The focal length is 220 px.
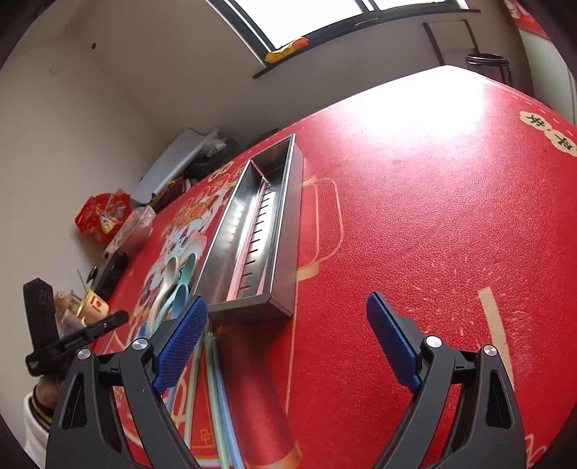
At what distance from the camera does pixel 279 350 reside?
151 millimetres

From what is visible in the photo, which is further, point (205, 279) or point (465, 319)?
point (205, 279)

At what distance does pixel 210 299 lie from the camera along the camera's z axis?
20.0 centimetres

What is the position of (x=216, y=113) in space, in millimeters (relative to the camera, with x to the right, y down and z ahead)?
(-413, -762, 1149)

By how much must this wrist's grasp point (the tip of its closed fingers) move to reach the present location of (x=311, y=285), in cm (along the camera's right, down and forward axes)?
(2.0, 0.0, 4.6)

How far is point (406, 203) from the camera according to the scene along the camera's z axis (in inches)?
6.70

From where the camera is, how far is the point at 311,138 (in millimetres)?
384

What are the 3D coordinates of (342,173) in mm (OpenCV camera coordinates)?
(70, -80, 254)

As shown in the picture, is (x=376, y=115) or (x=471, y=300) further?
(x=376, y=115)

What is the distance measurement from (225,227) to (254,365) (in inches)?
6.29

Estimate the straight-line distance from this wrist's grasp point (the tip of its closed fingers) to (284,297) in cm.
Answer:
3.2

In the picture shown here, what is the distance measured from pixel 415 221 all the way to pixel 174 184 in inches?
40.20

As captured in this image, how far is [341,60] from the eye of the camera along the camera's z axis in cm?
85.7

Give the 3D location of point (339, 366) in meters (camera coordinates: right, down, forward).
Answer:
(0.034, 0.079, 0.120)

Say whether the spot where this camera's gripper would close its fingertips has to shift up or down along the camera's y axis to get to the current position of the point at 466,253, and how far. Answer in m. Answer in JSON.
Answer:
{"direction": "up", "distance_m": 0.027}

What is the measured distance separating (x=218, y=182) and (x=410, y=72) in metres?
1.186

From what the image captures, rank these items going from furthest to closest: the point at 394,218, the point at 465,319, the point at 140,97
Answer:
the point at 140,97, the point at 394,218, the point at 465,319

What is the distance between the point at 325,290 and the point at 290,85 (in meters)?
1.208

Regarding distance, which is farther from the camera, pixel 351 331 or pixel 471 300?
pixel 351 331

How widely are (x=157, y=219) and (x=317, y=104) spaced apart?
3.263ft

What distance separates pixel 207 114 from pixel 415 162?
1.329 meters

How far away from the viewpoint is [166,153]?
1.114 metres

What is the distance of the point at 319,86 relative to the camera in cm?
98.2

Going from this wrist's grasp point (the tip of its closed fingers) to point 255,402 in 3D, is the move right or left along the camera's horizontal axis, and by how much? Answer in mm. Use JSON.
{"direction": "left", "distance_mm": 22}

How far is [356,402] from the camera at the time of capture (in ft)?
0.323

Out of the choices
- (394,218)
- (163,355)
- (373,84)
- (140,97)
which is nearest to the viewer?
(163,355)

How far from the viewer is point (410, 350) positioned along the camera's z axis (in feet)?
0.216
